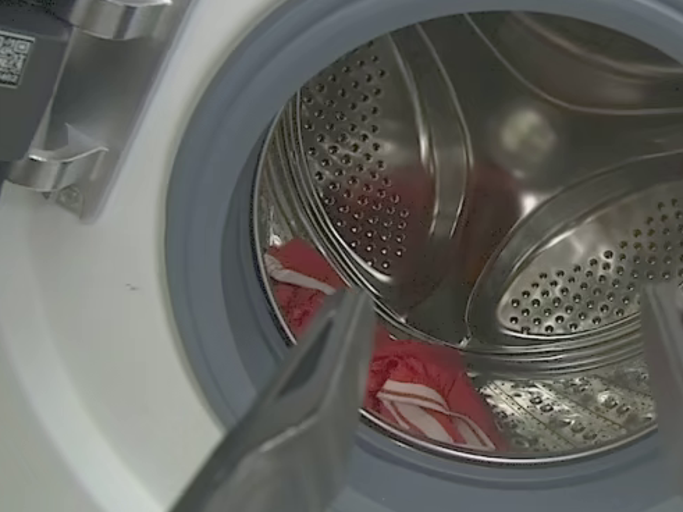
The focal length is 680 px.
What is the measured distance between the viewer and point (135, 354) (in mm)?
400

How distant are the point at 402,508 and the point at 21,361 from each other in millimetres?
215

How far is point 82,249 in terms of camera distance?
0.381 metres

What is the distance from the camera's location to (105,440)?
425 mm

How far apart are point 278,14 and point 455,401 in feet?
1.279

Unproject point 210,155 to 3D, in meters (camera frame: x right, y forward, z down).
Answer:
(-0.057, 0.341, -0.047)

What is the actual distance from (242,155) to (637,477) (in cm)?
28.6

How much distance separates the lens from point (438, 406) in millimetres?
560

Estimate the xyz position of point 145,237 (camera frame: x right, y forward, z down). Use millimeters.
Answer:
(-92, 370, -9)

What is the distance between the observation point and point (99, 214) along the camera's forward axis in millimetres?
370

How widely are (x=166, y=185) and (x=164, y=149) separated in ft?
0.058

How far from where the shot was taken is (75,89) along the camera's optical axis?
34.3 centimetres

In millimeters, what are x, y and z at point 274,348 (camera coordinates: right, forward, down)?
(-39, 455, 58)

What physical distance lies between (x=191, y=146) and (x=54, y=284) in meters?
0.112

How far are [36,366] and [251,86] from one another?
0.640ft

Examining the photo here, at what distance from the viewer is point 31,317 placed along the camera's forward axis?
0.399m

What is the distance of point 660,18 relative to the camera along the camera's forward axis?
256 mm

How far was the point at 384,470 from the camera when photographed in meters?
0.426
